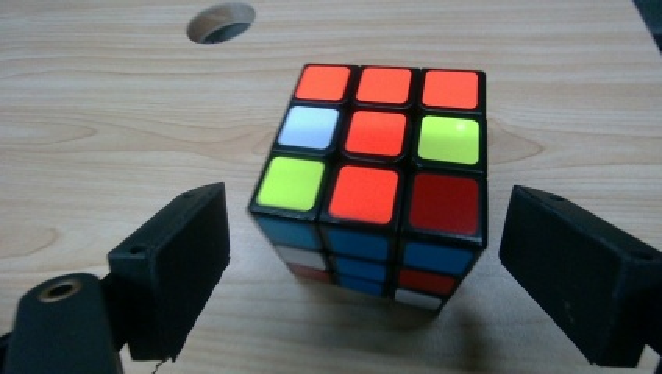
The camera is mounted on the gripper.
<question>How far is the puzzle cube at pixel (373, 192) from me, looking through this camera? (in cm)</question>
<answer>8.6 cm</answer>
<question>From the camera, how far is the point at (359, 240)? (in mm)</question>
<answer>87 mm</answer>
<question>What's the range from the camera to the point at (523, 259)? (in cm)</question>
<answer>8.6 cm</answer>
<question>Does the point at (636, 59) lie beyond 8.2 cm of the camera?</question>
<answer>Yes</answer>
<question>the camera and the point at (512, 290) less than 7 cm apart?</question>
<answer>No</answer>
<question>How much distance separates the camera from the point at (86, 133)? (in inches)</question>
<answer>7.6 in</answer>
